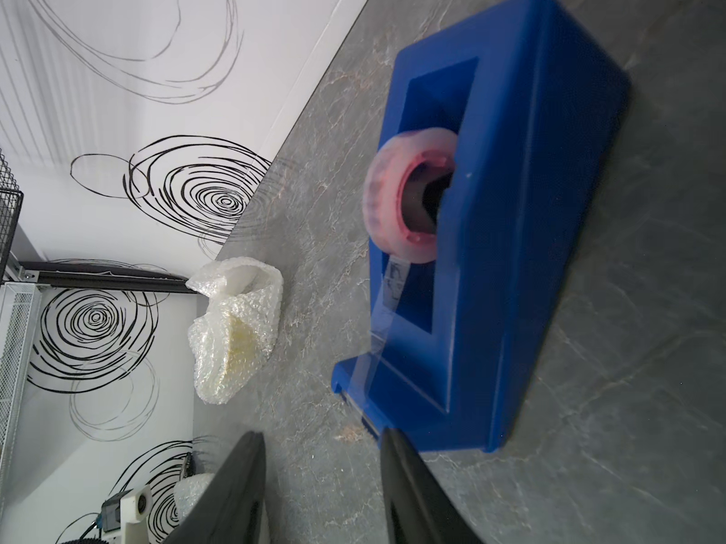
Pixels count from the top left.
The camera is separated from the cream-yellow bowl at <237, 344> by 34.8 cm.
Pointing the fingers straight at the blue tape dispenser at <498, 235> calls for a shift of 5.7 cm right and 5.3 cm up.
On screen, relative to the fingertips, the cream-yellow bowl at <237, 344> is higher.
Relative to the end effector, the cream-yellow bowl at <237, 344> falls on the left.
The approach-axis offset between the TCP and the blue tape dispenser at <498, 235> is 3.2 cm.
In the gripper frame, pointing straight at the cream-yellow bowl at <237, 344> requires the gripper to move down.
